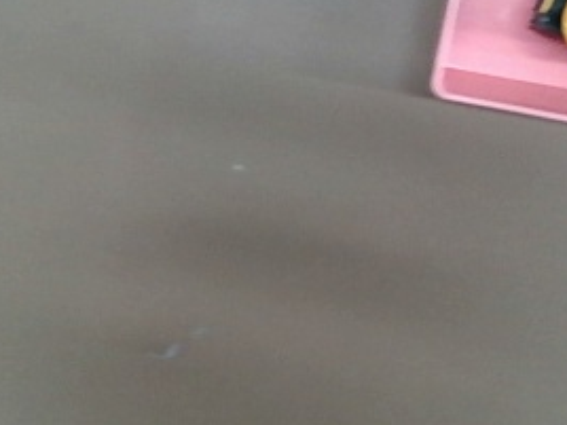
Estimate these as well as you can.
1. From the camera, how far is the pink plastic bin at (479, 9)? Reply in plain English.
From the viewpoint of this photo, the pink plastic bin at (479, 9) is 47.7 cm away.
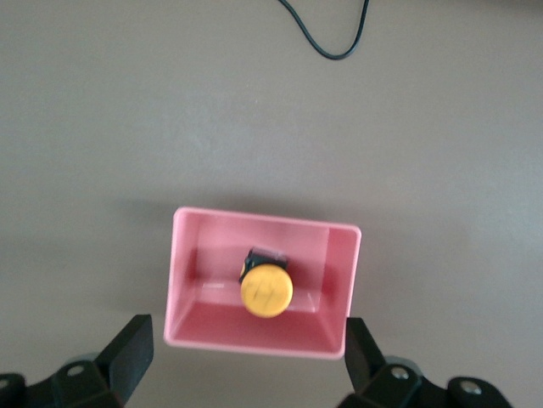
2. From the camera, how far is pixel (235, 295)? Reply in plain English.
From the viewpoint of this photo, pixel (235, 295) is 32.8 cm away.
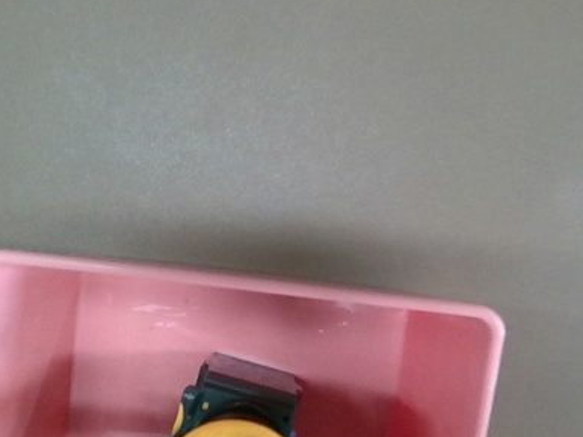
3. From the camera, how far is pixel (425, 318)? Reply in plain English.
From the viewpoint of this photo, pixel (425, 318) is 21.1 cm away.
